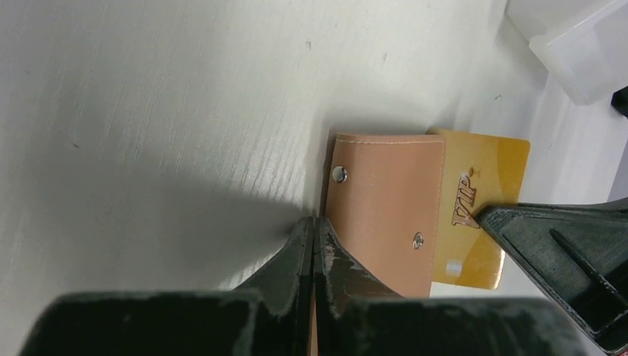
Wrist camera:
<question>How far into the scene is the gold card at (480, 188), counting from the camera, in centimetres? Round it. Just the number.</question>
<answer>19</answer>
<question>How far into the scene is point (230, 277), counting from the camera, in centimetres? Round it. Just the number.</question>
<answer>13</answer>
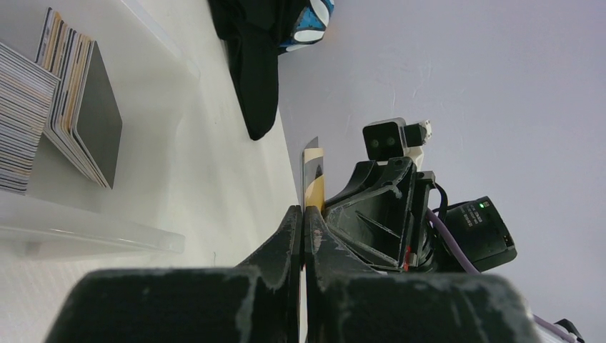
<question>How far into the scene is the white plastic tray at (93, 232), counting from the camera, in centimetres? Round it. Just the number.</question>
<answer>11</answer>
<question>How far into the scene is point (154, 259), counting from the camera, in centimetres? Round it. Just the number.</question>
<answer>25</answer>
